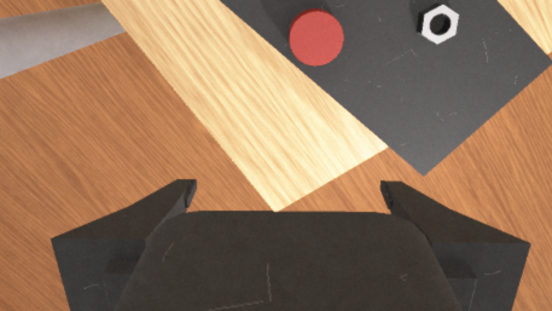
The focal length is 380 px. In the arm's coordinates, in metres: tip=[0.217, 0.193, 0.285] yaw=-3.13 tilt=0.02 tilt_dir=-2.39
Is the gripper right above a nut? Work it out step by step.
Nut: at (445, 29)
Going straight down, the gripper lands at: (284, 45)
Error right in the image ~ 0.187 m
Error up in the image ~ 0.019 m
Image right, in the arm's axes = (cos(yaw), sin(yaw)) = (cos(-3.13), sin(-3.13)) = (-1.000, -0.012)
Image up, in the arm's axes = (-sin(yaw), cos(yaw)) = (0.012, -1.000)
Move = error right * image right + error up * image up = 0.187 * (-1.000, -0.012) + 0.019 * (0.012, -1.000) = (-0.187, -0.021) m
Goal = tip + move = (0.217, 0.193) + (-0.187, -0.021) = (0.030, 0.172) m
Length of the move = sqrt((-0.187)**2 + (-0.021)**2) = 0.188 m
Lined up (within 0.02 m)? 0.188 >= 0.02, so no
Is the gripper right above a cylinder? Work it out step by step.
Cylinder: at (315, 36)
Going straight down, the gripper lands at: (284, 45)
Error right in the image ~ 0.035 m
Error up in the image ~ 0.015 m
Image right, in the arm's axes = (cos(yaw), sin(yaw)) = (cos(-3.13), sin(-3.13)) = (-1.000, -0.012)
Image up, in the arm's axes = (-sin(yaw), cos(yaw)) = (0.012, -1.000)
Move = error right * image right + error up * image up = 0.035 * (-1.000, -0.012) + 0.015 * (0.012, -1.000) = (-0.035, -0.015) m
Goal = tip + move = (0.217, 0.193) + (-0.035, -0.015) = (0.182, 0.178) m
Length of the move = sqrt((-0.035)**2 + (-0.015)**2) = 0.038 m
Lined up (within 0.02 m)? 0.038 >= 0.02, so no
